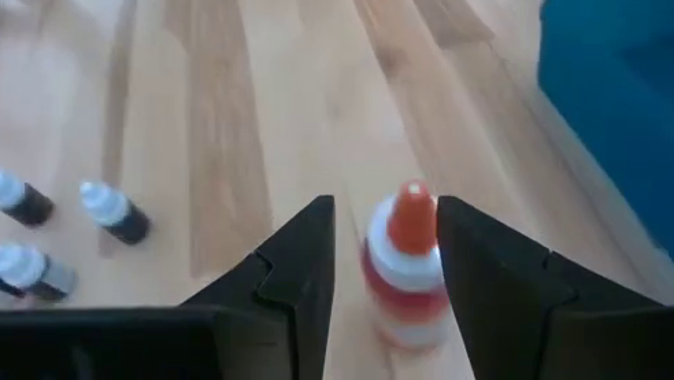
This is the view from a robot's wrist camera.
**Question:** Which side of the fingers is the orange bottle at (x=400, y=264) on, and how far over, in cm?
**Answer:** right by 0.5

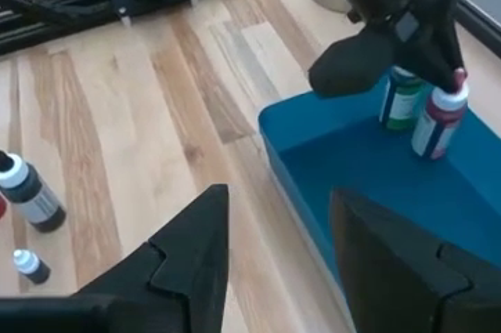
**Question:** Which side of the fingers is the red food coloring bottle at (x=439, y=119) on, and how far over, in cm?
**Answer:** right by 17.1

